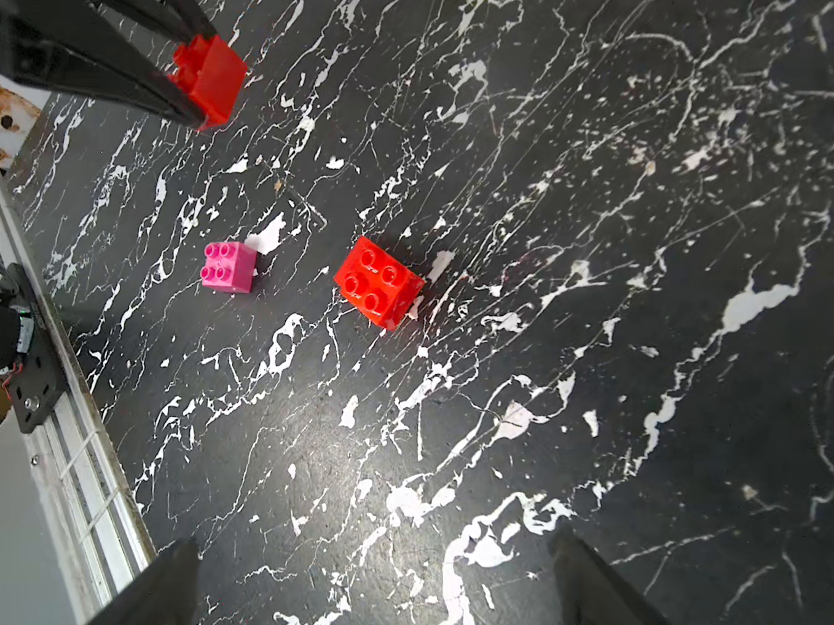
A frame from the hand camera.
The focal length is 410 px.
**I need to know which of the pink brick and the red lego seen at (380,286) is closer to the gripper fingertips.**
red lego

